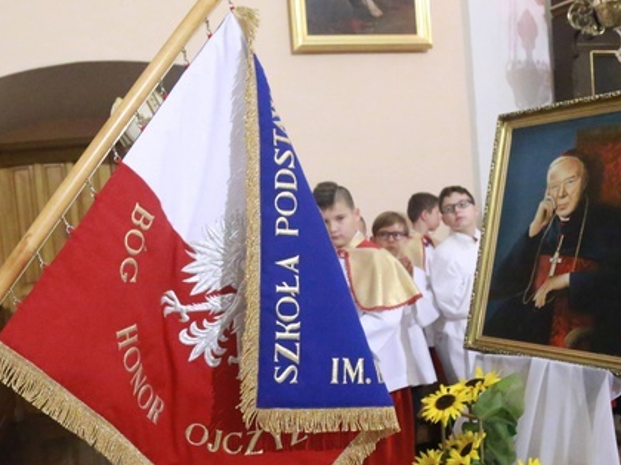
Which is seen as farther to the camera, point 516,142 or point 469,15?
point 469,15

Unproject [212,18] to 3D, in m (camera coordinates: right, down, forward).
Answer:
(-0.59, -1.26, 4.22)

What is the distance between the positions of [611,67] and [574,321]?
3362 millimetres

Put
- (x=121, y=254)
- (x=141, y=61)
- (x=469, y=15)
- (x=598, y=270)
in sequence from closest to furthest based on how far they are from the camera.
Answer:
(x=121, y=254)
(x=598, y=270)
(x=141, y=61)
(x=469, y=15)

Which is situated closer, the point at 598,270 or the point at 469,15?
the point at 598,270

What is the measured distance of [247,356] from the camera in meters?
1.70

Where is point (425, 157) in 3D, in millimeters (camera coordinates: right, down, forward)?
(754, -500, 4952)

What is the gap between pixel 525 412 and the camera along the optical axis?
2231 millimetres

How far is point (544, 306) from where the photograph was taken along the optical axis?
7.36ft

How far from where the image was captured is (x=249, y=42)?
189cm

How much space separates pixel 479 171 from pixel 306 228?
342 centimetres

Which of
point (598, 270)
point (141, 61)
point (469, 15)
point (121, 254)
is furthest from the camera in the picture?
point (469, 15)

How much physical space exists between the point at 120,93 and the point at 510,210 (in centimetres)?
331

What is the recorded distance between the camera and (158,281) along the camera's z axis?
177cm

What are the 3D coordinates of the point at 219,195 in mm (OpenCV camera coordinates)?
(-241, -97, 1859)

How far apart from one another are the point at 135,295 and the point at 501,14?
4091mm

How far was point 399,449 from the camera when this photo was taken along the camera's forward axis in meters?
3.07

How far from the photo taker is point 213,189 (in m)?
1.86

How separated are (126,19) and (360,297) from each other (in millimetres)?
2324

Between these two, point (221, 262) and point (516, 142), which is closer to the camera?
point (221, 262)

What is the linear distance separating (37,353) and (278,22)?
340 cm

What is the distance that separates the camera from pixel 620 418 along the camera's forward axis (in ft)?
15.6

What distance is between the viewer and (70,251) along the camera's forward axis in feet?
5.42
